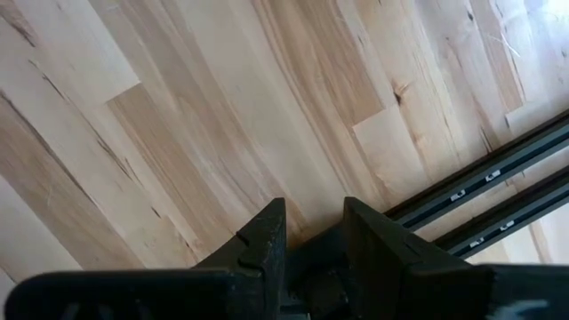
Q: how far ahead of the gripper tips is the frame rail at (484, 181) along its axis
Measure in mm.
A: The axial distance from the jaws to the frame rail at (484, 181) is 143 mm.
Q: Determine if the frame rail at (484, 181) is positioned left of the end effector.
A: No.
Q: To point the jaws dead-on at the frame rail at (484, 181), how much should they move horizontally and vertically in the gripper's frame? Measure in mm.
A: To line the gripper up with the frame rail at (484, 181) in its own frame, it should move 167 mm to the right and 55 mm down.
